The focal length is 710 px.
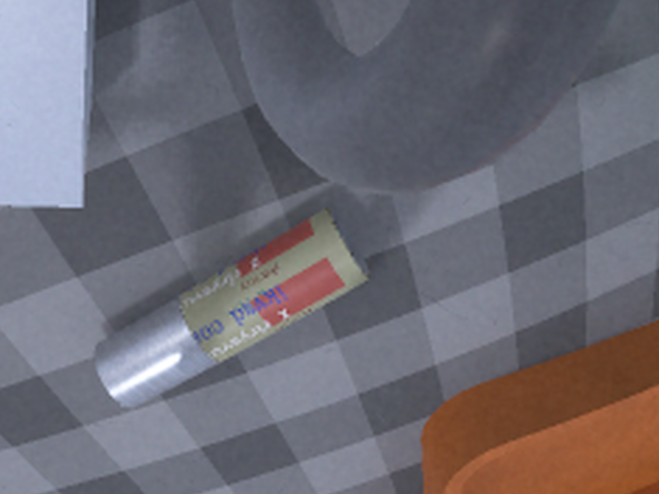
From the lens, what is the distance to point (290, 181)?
15.4 cm

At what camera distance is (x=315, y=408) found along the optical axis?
0.205 m

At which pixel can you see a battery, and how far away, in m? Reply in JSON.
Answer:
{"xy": [231, 310], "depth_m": 0.151}

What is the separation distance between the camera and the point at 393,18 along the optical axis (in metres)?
0.136

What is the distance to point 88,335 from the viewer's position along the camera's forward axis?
168mm

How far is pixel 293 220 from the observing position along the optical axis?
0.161 metres

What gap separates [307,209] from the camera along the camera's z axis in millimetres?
160

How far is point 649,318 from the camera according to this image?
0.221 metres

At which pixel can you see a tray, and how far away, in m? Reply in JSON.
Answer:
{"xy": [635, 447], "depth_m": 0.272}

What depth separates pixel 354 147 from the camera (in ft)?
0.143
